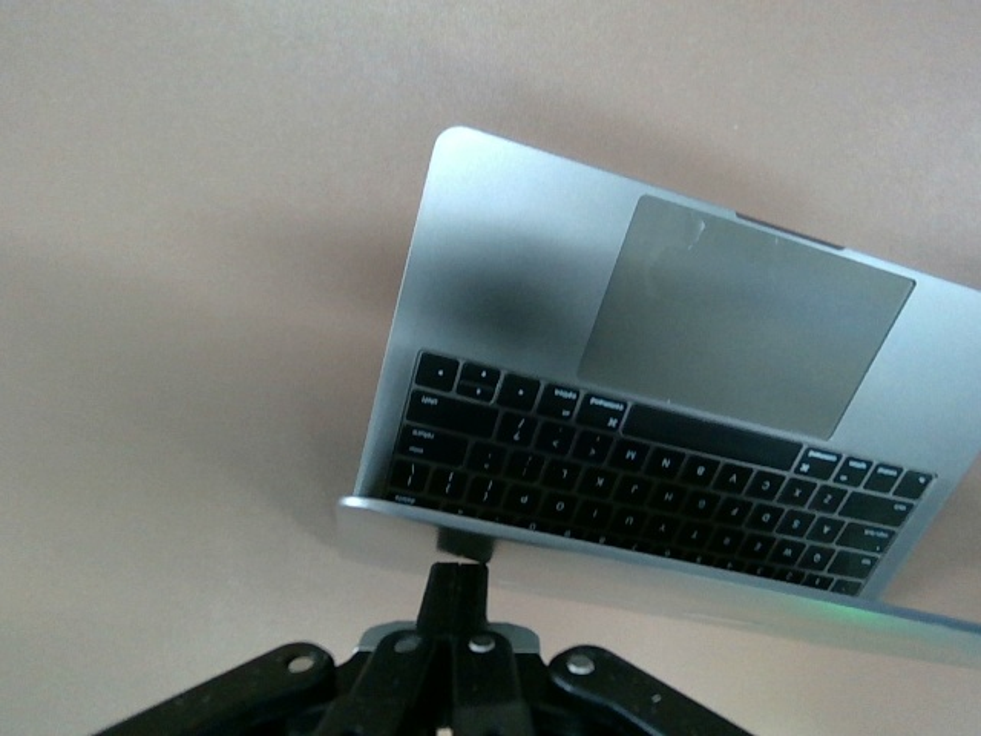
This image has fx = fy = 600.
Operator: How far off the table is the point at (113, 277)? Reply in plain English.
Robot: Relative to the table, the height of the point at (113, 277) is 0 millimeters.
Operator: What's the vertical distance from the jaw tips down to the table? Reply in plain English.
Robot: The tool tip's height over the table is 123 millimeters.
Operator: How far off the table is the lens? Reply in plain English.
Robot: The lens's height over the table is 250 millimeters.
